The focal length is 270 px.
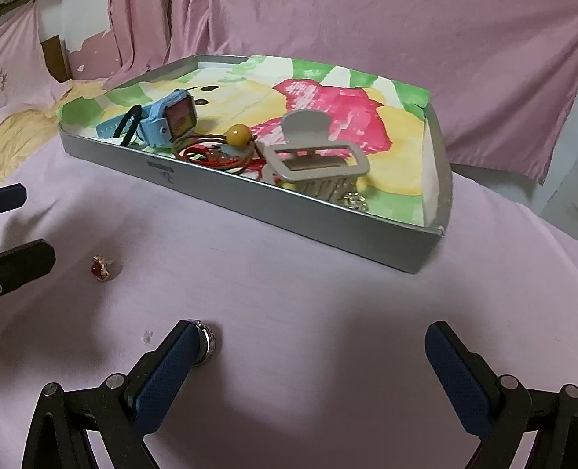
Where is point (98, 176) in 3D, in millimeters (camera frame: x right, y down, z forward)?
(-159, -50, 180)

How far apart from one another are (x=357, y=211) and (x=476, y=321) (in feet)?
0.321

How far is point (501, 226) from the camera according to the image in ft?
0.586

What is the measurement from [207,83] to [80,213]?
243 mm

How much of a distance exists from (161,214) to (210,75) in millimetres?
270

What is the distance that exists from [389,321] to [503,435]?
0.089 metres

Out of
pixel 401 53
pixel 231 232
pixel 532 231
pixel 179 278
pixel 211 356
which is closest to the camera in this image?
pixel 211 356

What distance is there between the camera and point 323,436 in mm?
87

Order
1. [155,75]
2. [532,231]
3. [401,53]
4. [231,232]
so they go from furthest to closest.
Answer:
[401,53] > [155,75] > [532,231] > [231,232]

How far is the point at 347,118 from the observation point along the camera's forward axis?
10.17 inches

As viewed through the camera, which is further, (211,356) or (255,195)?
(255,195)

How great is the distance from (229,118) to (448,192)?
20.3 centimetres

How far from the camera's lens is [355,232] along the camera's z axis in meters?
0.133

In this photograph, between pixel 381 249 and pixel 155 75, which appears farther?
pixel 155 75

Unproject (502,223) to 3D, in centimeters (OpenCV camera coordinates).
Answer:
(18.4, -1.2, 18.1)

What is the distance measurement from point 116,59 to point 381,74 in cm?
166.0

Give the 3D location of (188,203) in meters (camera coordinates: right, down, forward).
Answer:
(-0.064, -0.020, 0.164)

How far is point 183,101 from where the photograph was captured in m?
0.189

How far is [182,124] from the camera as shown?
197 millimetres

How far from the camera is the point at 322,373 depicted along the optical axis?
10.6cm

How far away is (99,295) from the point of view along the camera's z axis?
0.118 metres

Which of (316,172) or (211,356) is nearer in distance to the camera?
(211,356)

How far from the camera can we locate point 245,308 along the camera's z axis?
0.124 meters
